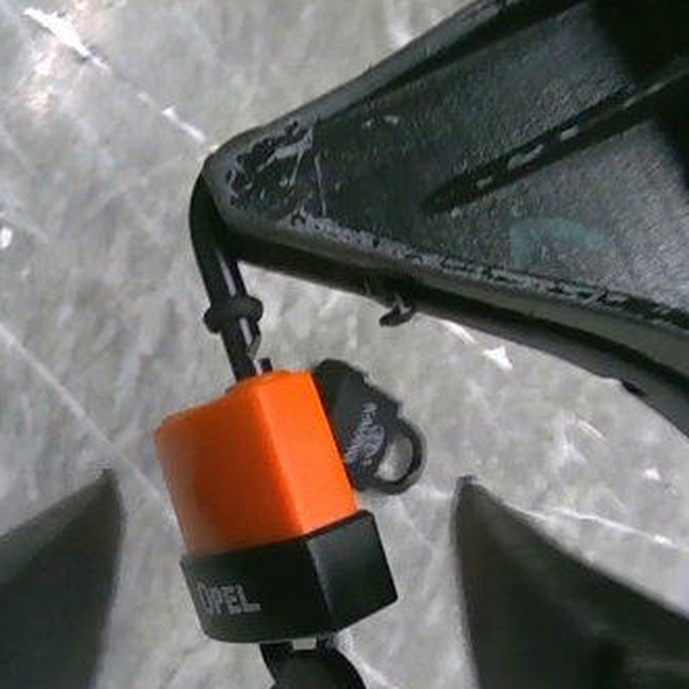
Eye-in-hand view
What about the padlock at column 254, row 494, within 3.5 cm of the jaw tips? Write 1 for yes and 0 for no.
1
